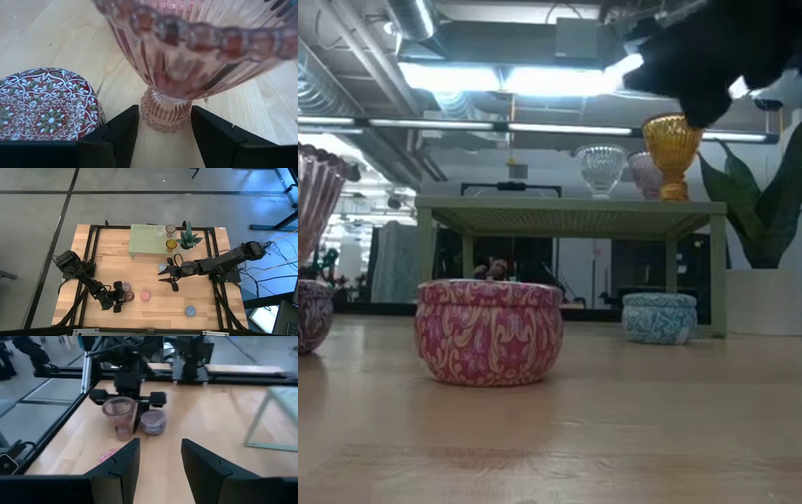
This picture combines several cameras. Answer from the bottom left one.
Q1. I'd like the distance from the camera to the mauve patterned tin holder seen at (x=152, y=422).
A1. It's about 347 mm away.

